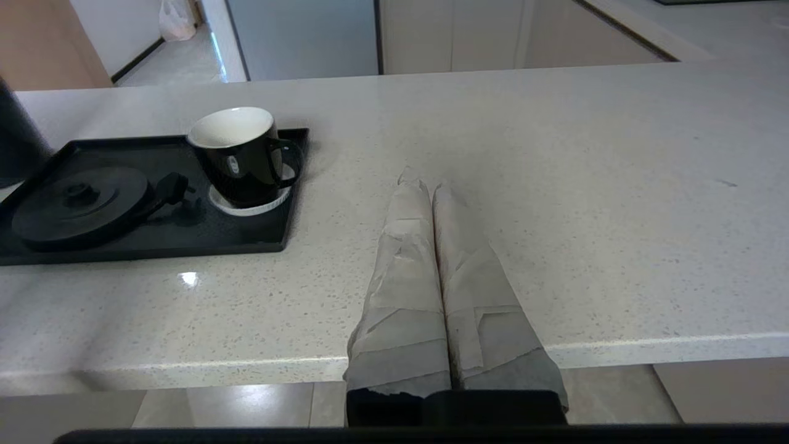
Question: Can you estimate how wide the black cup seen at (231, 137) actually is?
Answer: about 3.5in

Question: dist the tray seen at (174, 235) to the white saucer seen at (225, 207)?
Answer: about 2.4in

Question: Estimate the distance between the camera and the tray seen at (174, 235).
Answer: about 16.7in

